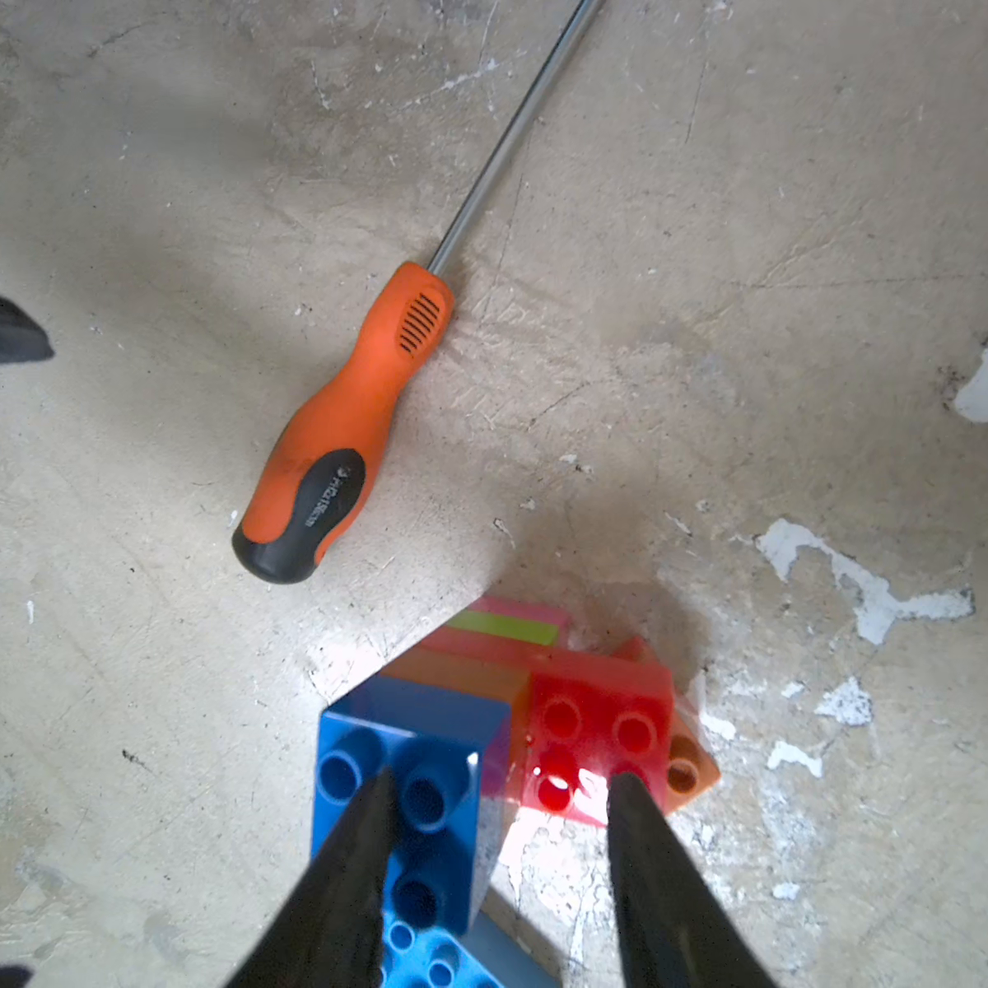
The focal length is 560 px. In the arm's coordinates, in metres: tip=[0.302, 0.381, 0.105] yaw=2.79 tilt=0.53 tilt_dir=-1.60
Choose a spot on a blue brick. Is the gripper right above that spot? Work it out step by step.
Blue brick: pixel (431, 732)
Going straight down, the gripper lands at: (504, 799)
Error right in the image ≈ -0.012 m
Error up in the image ≈ 0.012 m
Image right, in the arm's axes = (cos(yaw), sin(yaw)) = (cos(2.79), sin(2.79)) = (-0.939, 0.344)
Image up, in the arm's axes = (-sin(yaw), cos(yaw)) = (-0.344, -0.939)
Move = error right * image right + error up * image up = -0.012 * (-0.939, 0.344) + 0.012 * (-0.344, -0.939) = (0.007, -0.015) m
New position = tip + move = (0.302, 0.381) + (0.007, -0.015) = (0.309, 0.366) m
Distance to move = sqrt(0.007^2 + (-0.015)^2) = 0.017 m
Lined up (within 0.02 m)? 0.017 < 0.02, so yes
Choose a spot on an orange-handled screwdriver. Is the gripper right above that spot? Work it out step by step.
Orange-handled screwdriver: pixel (322, 468)
Going straight down, the gripper lands at: (504, 799)
Error right in the image ≈ -0.069 m
Error up in the image ≈ 0.060 m
Image right, in the arm's axes = (cos(yaw), sin(yaw)) = (cos(2.79), sin(2.79)) = (-0.939, 0.344)
Image up, in the arm's axes = (-sin(yaw), cos(yaw)) = (-0.344, -0.939)
Move = error right * image right + error up * image up = -0.069 * (-0.939, 0.344) + 0.060 * (-0.344, -0.939) = (0.044, -0.080) m
New position = tip + move = (0.302, 0.381) + (0.044, -0.080) = (0.346, 0.301) m
Distance to move = sqrt(0.044^2 + (-0.080)^2) = 0.091 m
Lined up (within 0.02 m)? 0.091 >= 0.02, so no
